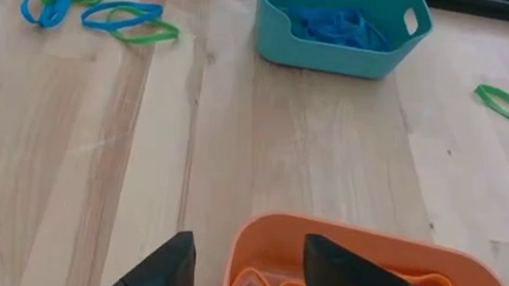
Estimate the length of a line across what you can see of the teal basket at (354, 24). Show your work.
Physical size: about 15.3 cm
Edges: (256, 24), (431, 24)
Size in pixels = 431 - 256 = 175 px
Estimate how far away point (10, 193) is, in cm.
25.5
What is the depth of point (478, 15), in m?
0.464
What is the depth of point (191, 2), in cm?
39.4
